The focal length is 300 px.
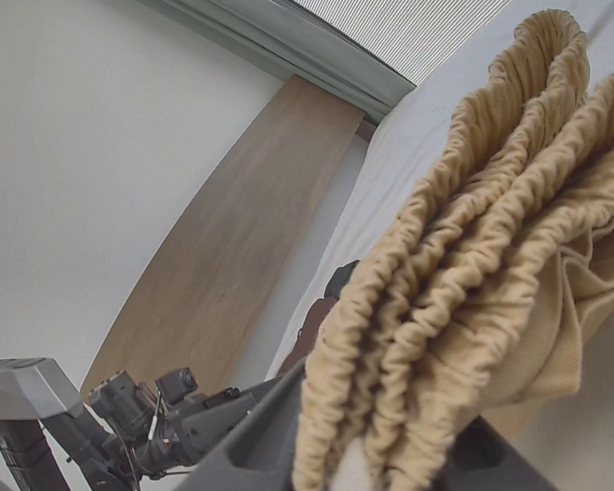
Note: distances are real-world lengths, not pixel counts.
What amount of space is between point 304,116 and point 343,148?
0.223m

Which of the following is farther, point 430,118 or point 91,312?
point 91,312

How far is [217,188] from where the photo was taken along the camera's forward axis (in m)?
1.075

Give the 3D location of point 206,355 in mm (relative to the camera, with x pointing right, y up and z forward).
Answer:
(-315, -340, 929)

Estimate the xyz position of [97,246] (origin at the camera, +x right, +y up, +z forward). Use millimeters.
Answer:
(-714, -24, 959)

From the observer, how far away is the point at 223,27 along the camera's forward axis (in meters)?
1.172

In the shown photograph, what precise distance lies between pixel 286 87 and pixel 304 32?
0.264 metres

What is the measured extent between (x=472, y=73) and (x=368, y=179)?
481 mm

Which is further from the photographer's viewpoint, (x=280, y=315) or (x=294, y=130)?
(x=294, y=130)

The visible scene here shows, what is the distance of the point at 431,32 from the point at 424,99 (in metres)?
0.356

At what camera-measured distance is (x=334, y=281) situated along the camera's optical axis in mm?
654

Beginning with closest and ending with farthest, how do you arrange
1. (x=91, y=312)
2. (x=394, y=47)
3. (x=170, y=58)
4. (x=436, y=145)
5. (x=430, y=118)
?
(x=436, y=145), (x=430, y=118), (x=91, y=312), (x=394, y=47), (x=170, y=58)

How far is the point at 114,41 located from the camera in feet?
3.688

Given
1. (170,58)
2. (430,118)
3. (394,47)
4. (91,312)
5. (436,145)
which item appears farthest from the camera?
(170,58)

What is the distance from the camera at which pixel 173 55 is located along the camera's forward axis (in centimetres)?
121.5

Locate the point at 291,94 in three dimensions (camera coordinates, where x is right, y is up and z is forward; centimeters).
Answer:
(-8.7, 66.4, 125.6)

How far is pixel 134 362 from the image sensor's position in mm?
872

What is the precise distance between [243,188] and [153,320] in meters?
0.534

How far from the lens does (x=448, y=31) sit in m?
0.898

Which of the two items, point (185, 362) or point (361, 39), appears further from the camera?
point (361, 39)

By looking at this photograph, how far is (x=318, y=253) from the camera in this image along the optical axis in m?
1.118

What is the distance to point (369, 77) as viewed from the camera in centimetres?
113.0

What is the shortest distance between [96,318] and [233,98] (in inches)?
39.74
